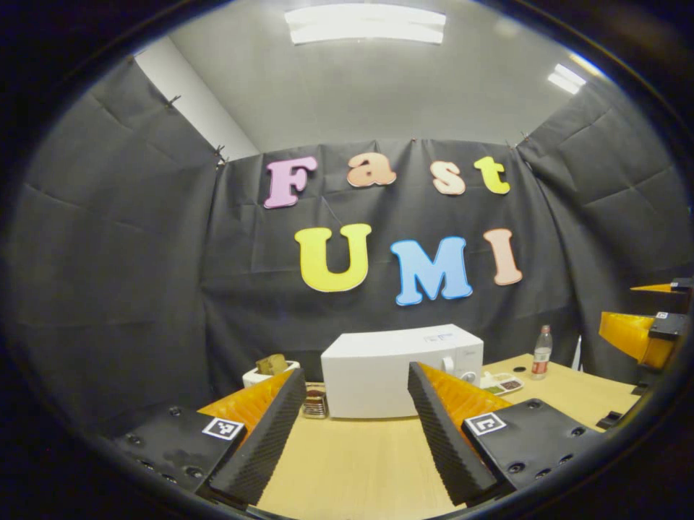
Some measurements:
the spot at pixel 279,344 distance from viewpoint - 93 centimeters.
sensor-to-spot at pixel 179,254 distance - 86 centimeters.
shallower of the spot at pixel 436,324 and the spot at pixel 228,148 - The spot at pixel 436,324.
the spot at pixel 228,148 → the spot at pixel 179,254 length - 204 centimeters.
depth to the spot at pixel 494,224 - 103 centimeters.
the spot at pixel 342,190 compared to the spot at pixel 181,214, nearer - The spot at pixel 181,214.
